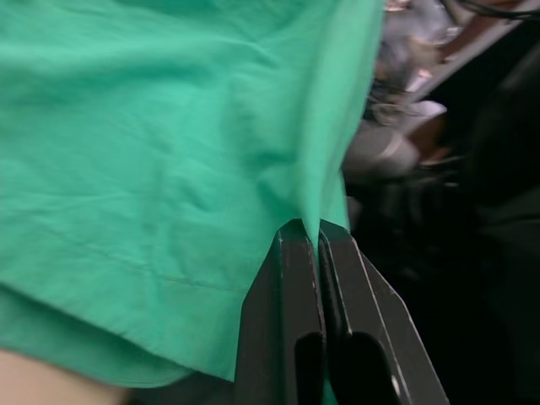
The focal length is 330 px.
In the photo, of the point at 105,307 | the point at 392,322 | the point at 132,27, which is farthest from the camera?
the point at 132,27

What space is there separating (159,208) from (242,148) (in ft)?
0.125

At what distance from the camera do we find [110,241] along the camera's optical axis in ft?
0.346

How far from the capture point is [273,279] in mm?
71

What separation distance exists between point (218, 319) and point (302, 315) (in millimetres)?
41

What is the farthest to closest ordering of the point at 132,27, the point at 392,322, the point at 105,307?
the point at 132,27 > the point at 105,307 > the point at 392,322

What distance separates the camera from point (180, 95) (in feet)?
0.466

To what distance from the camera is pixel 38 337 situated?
9.9 centimetres

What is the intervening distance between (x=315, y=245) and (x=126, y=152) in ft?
0.280

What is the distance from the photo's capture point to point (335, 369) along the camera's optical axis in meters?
0.064

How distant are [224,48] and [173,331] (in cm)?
12.3

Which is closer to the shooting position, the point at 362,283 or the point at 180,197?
the point at 362,283

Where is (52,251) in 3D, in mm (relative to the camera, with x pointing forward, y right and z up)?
(102, -67, -16)

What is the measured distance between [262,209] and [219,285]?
1.12 inches

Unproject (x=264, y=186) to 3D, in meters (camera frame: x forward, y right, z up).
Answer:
(0.114, -0.002, 0.005)

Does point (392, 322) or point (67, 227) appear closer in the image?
point (392, 322)

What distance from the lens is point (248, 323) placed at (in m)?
0.064

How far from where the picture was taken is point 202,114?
0.138m

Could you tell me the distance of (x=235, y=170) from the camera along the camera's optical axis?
0.403ft

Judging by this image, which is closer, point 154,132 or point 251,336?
point 251,336

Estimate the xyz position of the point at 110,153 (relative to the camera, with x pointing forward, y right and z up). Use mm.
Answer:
(125, -60, 18)

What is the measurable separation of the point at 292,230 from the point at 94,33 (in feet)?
0.453

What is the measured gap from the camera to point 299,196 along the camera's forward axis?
8.8 cm
